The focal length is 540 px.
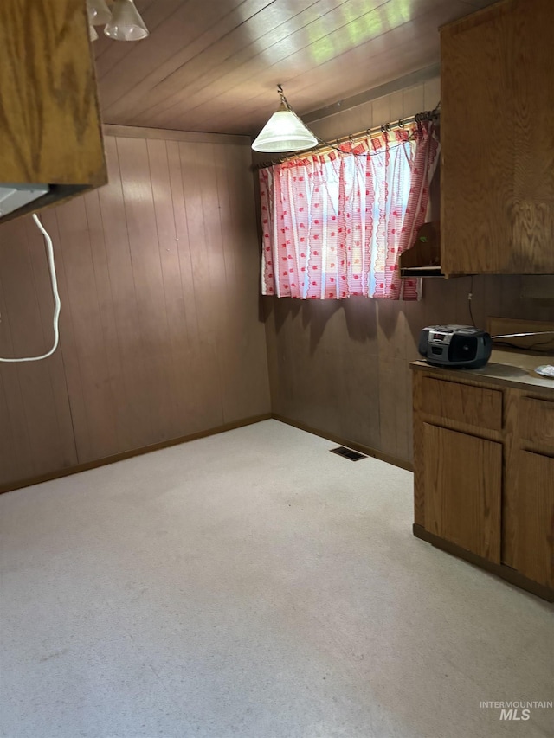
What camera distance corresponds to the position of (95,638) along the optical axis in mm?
2076

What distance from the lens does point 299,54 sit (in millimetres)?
2514

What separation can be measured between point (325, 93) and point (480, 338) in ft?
6.17

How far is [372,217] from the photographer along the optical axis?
3.24 meters

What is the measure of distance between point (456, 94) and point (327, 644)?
2.28 metres

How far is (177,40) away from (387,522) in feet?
8.04

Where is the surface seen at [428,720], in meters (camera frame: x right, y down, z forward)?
(0.46, 1.05, 1.62)

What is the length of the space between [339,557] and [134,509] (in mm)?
1295

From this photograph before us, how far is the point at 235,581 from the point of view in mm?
2383

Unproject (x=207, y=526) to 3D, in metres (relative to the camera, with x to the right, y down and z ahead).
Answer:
(-0.37, 0.84, 2.90)

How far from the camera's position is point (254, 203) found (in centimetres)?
432

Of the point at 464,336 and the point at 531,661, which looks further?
the point at 464,336

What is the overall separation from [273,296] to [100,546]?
2.37 metres

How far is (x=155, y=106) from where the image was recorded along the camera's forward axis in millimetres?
3248

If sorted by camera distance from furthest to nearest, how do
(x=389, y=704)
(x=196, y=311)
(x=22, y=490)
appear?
(x=196, y=311), (x=22, y=490), (x=389, y=704)

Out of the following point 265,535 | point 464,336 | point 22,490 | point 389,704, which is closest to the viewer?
point 389,704

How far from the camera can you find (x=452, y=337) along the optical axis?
2271 mm

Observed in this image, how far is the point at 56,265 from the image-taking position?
3.52m

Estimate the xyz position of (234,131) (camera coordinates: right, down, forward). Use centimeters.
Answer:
(-32, -176, 400)

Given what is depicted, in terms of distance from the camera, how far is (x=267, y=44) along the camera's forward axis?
2371mm

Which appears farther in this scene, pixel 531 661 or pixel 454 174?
pixel 454 174

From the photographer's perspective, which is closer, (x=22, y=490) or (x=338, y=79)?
(x=338, y=79)

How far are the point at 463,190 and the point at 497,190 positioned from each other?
17 cm
